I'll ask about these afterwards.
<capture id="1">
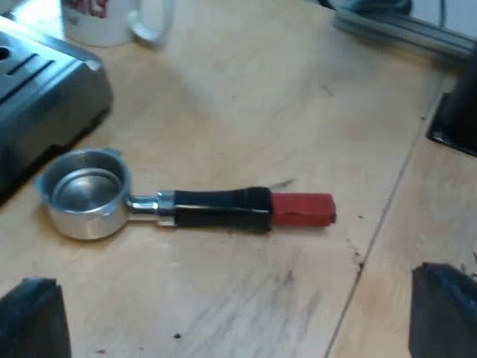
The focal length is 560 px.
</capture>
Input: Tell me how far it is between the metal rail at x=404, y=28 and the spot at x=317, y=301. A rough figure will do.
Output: approximately 36 centimeters
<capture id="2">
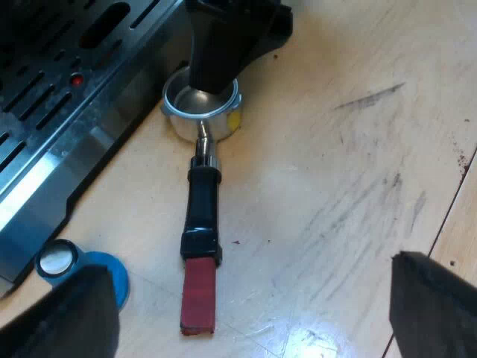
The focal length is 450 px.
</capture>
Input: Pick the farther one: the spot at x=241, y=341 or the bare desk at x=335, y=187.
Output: the bare desk at x=335, y=187
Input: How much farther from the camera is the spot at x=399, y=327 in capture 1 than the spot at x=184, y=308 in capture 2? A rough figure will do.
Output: 10 centimeters
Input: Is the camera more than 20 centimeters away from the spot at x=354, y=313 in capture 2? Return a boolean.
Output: true
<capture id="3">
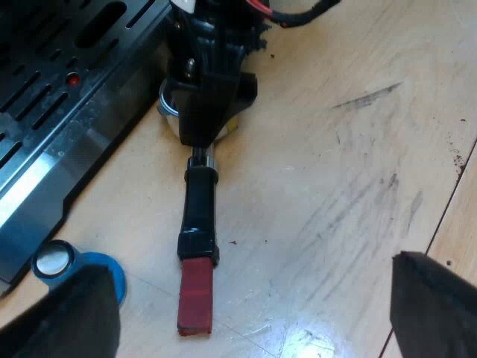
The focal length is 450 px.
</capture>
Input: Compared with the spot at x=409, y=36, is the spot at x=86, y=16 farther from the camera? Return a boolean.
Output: false
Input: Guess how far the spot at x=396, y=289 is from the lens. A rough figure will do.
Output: approximately 12 centimeters
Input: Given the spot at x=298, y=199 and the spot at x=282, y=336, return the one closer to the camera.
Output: the spot at x=282, y=336
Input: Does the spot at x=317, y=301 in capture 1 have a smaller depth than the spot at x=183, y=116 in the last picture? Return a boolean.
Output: false
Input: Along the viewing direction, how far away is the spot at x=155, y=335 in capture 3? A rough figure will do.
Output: approximately 31 centimeters
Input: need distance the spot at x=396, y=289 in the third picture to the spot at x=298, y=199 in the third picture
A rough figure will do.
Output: approximately 23 centimeters
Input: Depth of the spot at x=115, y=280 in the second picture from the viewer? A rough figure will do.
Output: approximately 31 centimeters
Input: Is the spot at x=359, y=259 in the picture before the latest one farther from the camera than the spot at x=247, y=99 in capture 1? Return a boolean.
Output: false
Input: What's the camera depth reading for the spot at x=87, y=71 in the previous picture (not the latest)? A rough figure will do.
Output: approximately 34 centimeters
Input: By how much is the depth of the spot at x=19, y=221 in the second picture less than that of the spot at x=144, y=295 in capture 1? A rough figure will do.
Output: 8 centimeters
